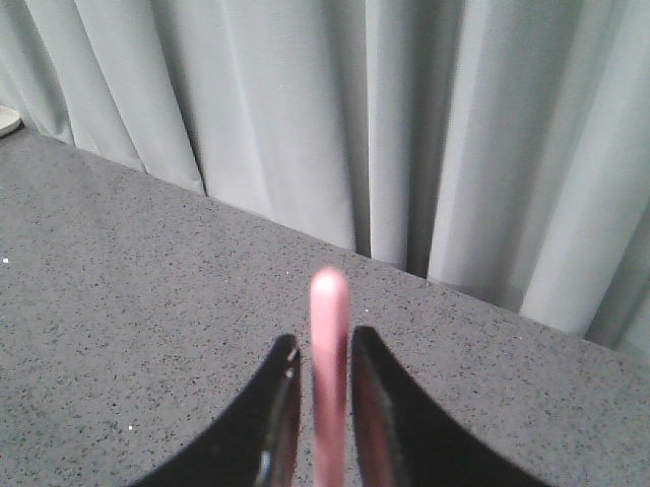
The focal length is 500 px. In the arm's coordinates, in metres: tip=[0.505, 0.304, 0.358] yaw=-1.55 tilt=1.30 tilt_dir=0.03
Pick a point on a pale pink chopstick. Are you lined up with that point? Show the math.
Pale pink chopstick: at (330, 293)
Spot straight below the gripper: (334, 368)
Error right in the image ~ 0.001 m
Error up in the image ~ -0.004 m
Image right, in the arm's axes = (cos(yaw), sin(yaw)) = (cos(-1.55), sin(-1.55)) = (0.021, -1.000)
Image up, in the arm's axes = (-sin(yaw), cos(yaw)) = (1.000, 0.021)
Move = error right * image right + error up * image up = 0.001 * (0.021, -1.000) + (-0.004) * (1.000, 0.021) = (-0.004, -0.001) m
Target = tip + move = (0.505, 0.304) + (-0.004, -0.001) = (0.501, 0.303) m
Length of the move = sqrt((-0.004)**2 + (-0.001)**2) = 0.004 m
Lined up (within 0.02 m)? 0.004 < 0.02, so yes
